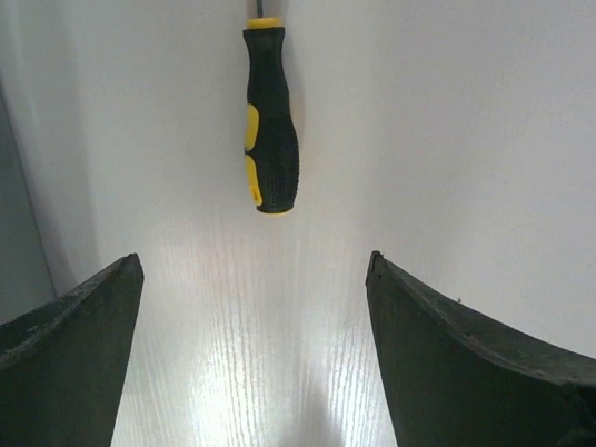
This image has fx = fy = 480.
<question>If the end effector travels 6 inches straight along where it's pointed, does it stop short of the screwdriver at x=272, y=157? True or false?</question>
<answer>False.</answer>
